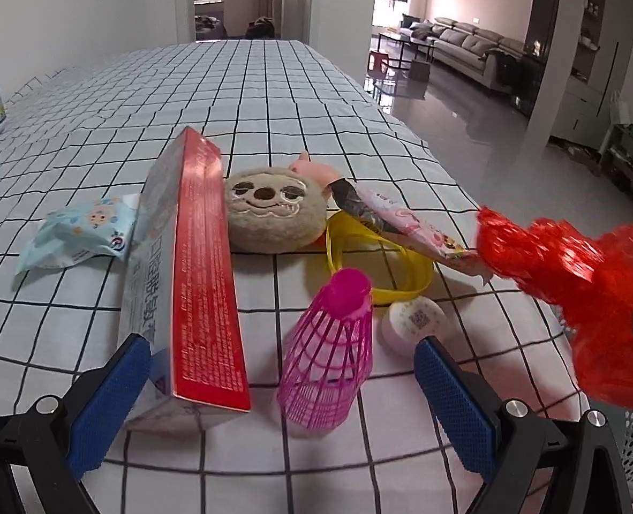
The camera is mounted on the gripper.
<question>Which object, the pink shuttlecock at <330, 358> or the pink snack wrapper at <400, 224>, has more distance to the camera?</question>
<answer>The pink snack wrapper</answer>
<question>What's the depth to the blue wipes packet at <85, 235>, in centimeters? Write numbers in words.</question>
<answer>Eighteen centimetres</answer>
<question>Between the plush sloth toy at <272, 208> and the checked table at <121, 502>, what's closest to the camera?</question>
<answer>The checked table</answer>
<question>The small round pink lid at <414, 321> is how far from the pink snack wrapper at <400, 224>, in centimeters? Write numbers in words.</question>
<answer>Six centimetres</answer>
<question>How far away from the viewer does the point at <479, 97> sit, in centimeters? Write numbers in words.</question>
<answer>Three hundred forty-four centimetres</answer>
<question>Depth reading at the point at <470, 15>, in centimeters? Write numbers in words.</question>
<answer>Four hundred four centimetres</answer>
